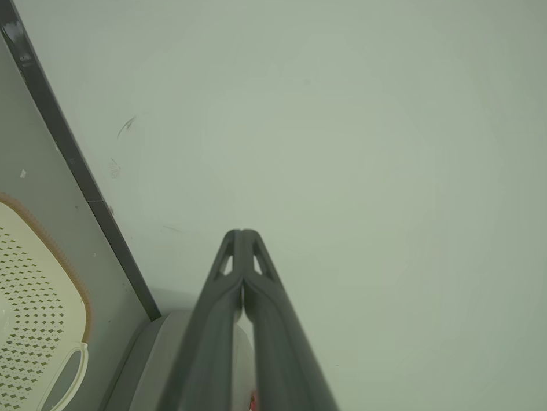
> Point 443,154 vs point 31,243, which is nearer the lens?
point 31,243
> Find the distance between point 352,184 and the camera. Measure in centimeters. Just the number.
57.4
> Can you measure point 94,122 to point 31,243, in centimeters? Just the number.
27.3
